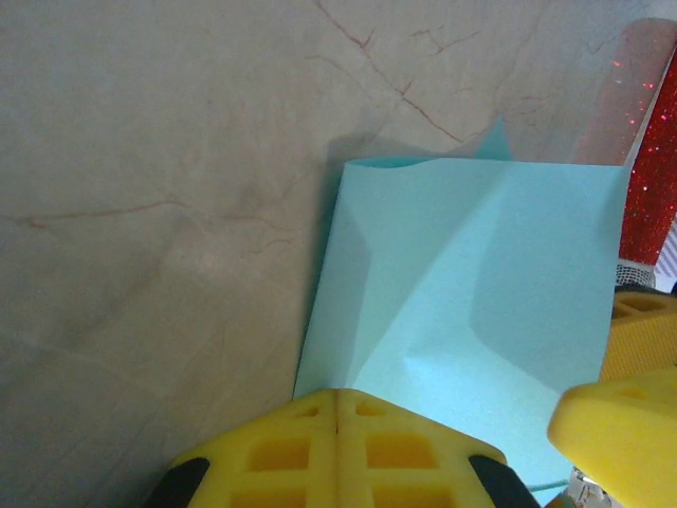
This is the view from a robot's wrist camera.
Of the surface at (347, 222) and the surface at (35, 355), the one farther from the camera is the surface at (347, 222).
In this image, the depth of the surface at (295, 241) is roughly 69 millimetres.
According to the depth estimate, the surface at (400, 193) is 82 millimetres from the camera.
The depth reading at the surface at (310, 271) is 74 millimetres.
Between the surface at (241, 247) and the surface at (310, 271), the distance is 17 millimetres.
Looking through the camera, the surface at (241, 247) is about 60 millimetres away.
